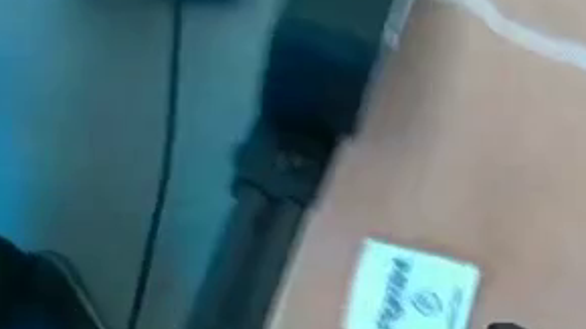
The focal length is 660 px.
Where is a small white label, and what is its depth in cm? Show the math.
Location: (411, 301)
Edge pixels: (352, 286), (470, 315)
Size in the image = sqrt((470 - 352)**2 + (315 - 286)**2) = 122 px
Physical size ~ 3.2 cm
Depth = focal length * physical size / size in the image = 660 * 3.2 / 122 = 17.3 cm
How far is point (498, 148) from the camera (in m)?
0.183
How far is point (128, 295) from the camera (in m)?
0.162
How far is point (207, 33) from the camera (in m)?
0.178
